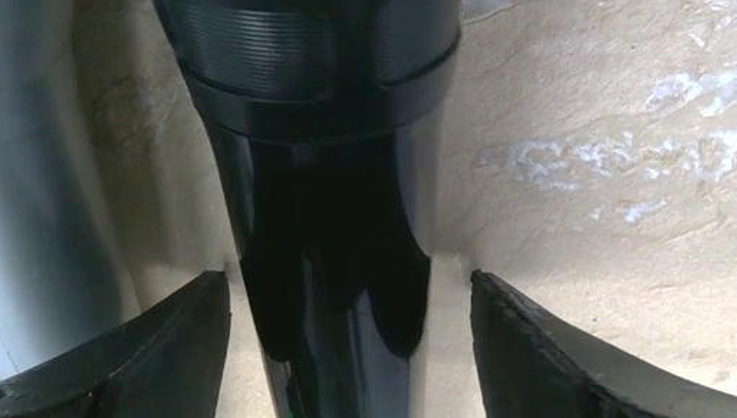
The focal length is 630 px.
I'd like the distance from the camera to pixel (x=674, y=253). 14.9 centimeters
Estimate how far from the lens pixel (x=392, y=354) is. 12.3 centimeters
Pixel (x=392, y=354) is how far from pixel (x=548, y=158)? 5.3 centimeters
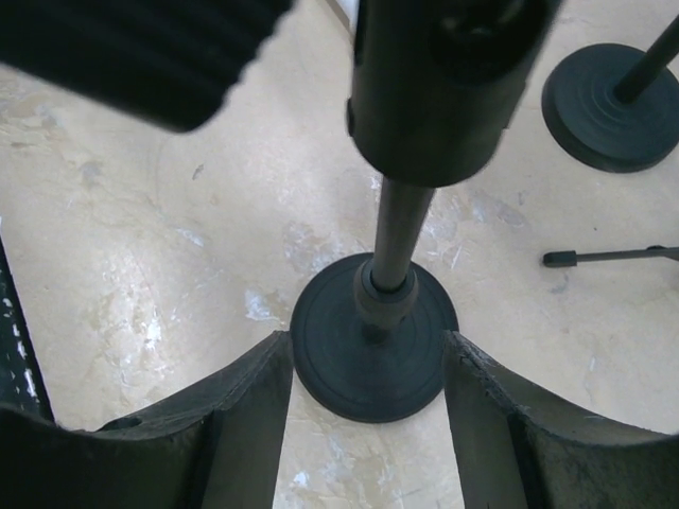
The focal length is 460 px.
I'd like the distance from the camera to pixel (x=323, y=464). 28.2 centimeters
Estimate how far from the lens pixel (x=337, y=451) is. 28.4 centimeters
Pixel (x=298, y=103) is how far from pixel (x=76, y=126)? 16.7 centimeters
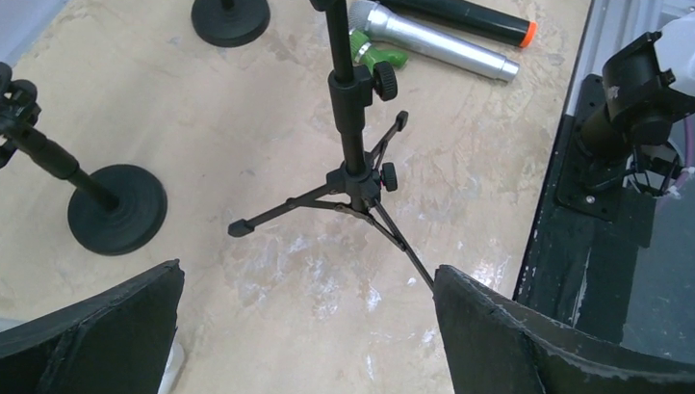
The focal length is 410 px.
I'd like the distance from the camera to pixel (x=669, y=392). 4.8 centimeters
Estimate how far from the lens pixel (x=122, y=86) is. 53.6 centimeters
Pixel (x=243, y=263) is how far from pixel (x=122, y=86)? 29.7 centimeters
